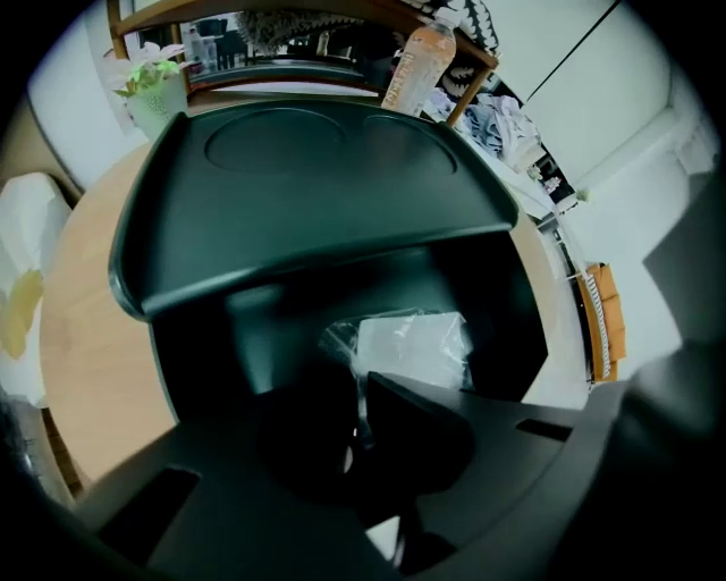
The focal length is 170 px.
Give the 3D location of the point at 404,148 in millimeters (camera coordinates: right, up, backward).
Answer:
(33, 117, -113)

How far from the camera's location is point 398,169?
10.3 centimetres

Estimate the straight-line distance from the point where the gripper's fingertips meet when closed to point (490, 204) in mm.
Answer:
171

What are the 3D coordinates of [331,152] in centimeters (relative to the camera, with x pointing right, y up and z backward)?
(-2.0, 9.0, -9.2)

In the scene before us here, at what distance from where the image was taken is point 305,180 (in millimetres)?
82

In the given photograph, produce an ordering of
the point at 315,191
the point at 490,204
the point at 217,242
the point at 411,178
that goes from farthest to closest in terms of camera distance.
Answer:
the point at 490,204 > the point at 411,178 > the point at 315,191 > the point at 217,242

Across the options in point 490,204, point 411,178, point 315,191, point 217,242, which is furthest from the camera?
point 490,204

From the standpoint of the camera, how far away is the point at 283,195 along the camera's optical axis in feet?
0.250

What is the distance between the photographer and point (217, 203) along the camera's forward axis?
0.215ft

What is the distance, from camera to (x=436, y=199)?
0.105 metres

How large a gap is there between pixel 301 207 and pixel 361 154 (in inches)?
2.45

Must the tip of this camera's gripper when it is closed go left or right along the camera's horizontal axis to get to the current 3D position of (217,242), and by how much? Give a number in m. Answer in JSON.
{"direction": "left", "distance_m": 0.073}

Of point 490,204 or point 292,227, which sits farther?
point 490,204

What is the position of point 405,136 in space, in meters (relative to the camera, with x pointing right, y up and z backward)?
(0.037, 0.138, -0.120)

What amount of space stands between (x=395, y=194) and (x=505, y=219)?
0.112 m

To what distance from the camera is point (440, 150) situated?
0.425 ft

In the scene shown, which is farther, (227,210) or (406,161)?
(406,161)

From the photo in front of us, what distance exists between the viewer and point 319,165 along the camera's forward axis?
0.286ft

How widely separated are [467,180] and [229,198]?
7.12 inches

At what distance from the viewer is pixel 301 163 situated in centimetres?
8.4

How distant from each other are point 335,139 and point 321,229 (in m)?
0.081

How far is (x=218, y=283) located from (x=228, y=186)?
0.054 metres

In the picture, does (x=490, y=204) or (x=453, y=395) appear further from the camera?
(x=490, y=204)

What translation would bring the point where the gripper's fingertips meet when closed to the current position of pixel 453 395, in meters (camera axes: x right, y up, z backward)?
(0.035, 0.004, 0.041)

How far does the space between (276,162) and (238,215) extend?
0.136ft

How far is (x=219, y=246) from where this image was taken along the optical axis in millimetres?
62
